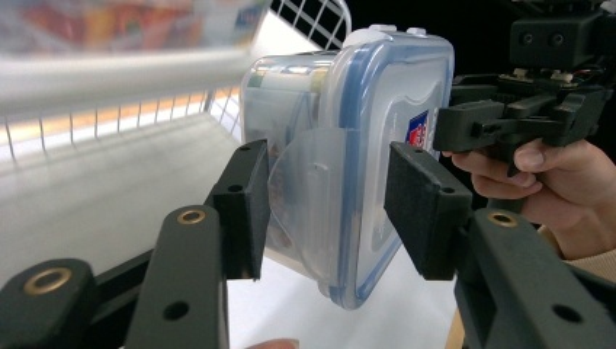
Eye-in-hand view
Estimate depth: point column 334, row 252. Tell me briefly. It's about 12.6 centimetres away.
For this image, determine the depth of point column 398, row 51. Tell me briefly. It's roughly 11.6 centimetres from the lens.
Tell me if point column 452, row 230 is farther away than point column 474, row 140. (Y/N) N
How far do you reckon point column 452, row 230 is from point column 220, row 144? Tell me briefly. About 40.6 centimetres, straight-line.
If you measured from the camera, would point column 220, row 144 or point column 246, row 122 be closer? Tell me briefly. Looks like point column 246, row 122.
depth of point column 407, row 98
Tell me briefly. I'd say 14.3 centimetres.
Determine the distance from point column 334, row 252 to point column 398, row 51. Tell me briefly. Around 8.0 centimetres.
